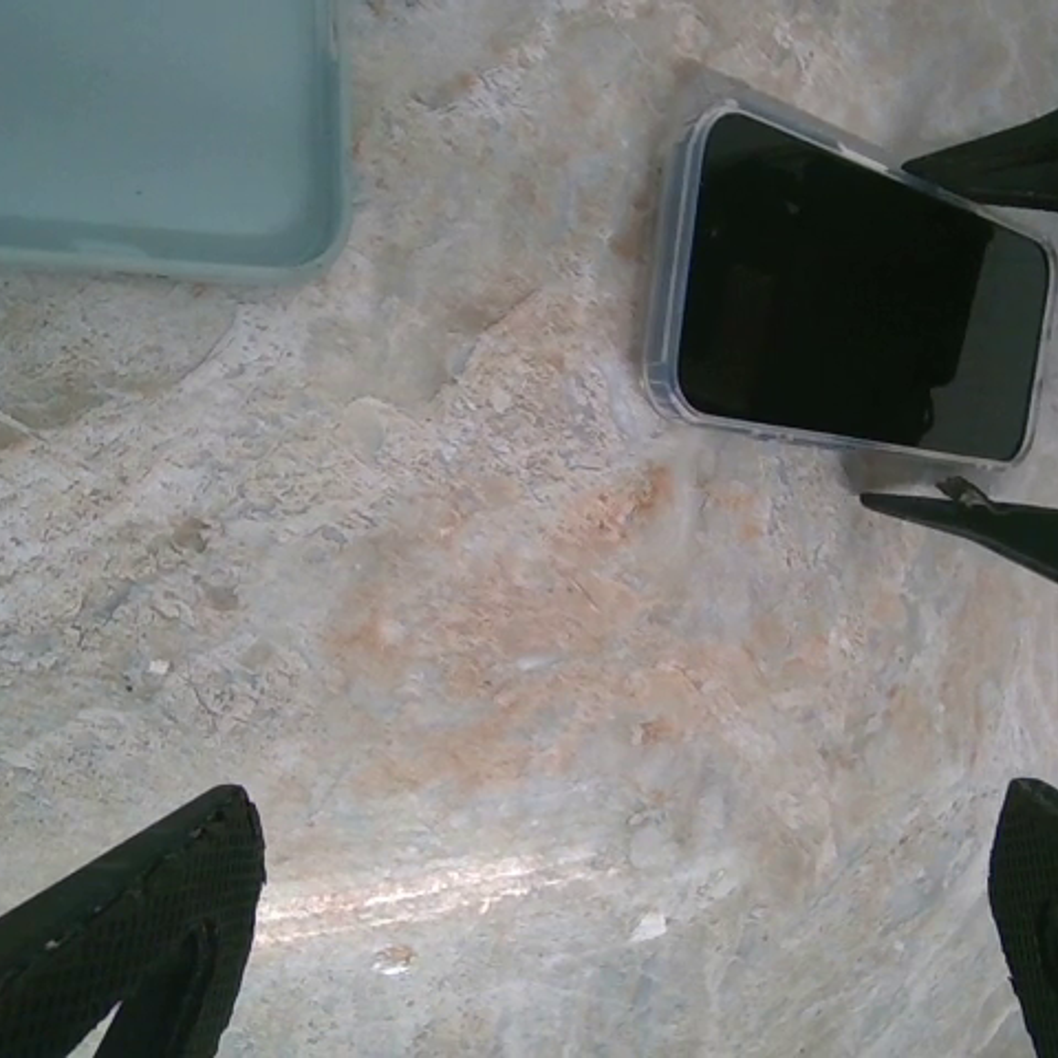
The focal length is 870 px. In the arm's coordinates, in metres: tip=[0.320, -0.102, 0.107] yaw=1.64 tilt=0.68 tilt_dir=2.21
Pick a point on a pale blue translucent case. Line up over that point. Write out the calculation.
Pale blue translucent case: pixel (122, 133)
Spot straight below the gripper: (350, 640)
Error right in the picture: about -0.035 m
Error up in the picture: about 0.095 m
Picture right, in the arm's axes = (cos(yaw), sin(yaw)) = (cos(1.64), sin(1.64)) = (-0.069, 0.998)
Picture up, in the arm's axes = (-sin(yaw), cos(yaw)) = (-0.998, -0.069)
Move = error right * picture right + error up * picture up = -0.035 * (-0.069, 0.998) + 0.095 * (-0.998, -0.069) = (-0.092, -0.041) m
Target = tip + move = (0.320, -0.102) + (-0.092, -0.041) = (0.228, -0.143) m
Length of the move = sqrt((-0.092)^2 + (-0.041)^2) = 0.101 m
Lined up to begin with (within 0.02 m)? 0.101 >= 0.02, so no
